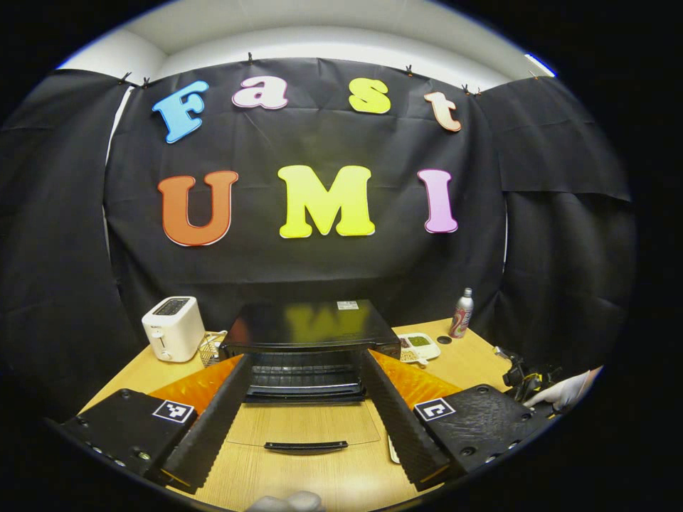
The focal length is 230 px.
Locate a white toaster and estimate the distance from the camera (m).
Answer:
[173, 328], 0.406 m

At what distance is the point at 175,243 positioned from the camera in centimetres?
60.7

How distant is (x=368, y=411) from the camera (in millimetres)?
365

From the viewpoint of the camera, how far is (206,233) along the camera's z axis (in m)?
0.640

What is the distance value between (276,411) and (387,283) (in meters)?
0.590

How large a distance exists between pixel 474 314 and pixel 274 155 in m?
1.156

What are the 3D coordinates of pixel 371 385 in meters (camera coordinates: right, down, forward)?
(0.021, 0.090, 0.119)

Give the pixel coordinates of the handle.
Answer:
(305, 446)

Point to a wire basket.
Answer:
[210, 347]

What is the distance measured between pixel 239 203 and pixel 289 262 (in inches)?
10.99

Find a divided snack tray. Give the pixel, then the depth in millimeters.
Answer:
(418,346), 574 millimeters

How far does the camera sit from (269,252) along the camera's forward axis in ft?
2.296

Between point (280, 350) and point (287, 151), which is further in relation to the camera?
point (287, 151)

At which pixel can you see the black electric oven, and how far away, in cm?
(310, 326), 41.0 cm

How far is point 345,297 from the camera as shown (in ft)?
2.523

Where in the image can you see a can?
[461,313]

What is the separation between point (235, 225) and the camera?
0.666 metres

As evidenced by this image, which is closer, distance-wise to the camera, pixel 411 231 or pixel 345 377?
pixel 345 377

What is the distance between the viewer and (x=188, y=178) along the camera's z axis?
599 millimetres

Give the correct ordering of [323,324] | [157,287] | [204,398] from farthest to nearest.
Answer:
1. [157,287]
2. [323,324]
3. [204,398]

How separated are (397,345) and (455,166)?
848mm

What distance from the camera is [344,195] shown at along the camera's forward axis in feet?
2.482

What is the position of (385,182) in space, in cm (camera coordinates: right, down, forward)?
(16.6, -30.3, 78.2)
